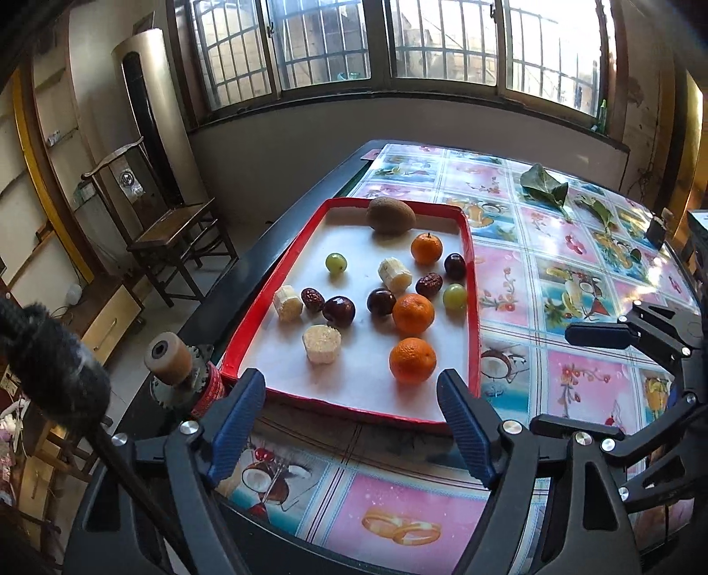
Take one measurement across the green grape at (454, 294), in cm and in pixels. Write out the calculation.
Actual span ≈ 2.6 cm
Edge pixels: (454, 283), (454, 310)
Span in pixels = 310 - 283 = 27 px
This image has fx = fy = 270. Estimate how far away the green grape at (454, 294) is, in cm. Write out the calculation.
Depth = focal length · actual span / span in pixels = 270 · 2.6 / 27 = 26.0 cm
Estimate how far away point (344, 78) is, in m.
1.20
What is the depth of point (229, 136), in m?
1.40
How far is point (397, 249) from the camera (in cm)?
32.9
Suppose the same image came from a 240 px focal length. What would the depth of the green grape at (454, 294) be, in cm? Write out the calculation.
Depth = focal length · actual span / span in pixels = 240 · 2.6 / 27 = 23.1 cm
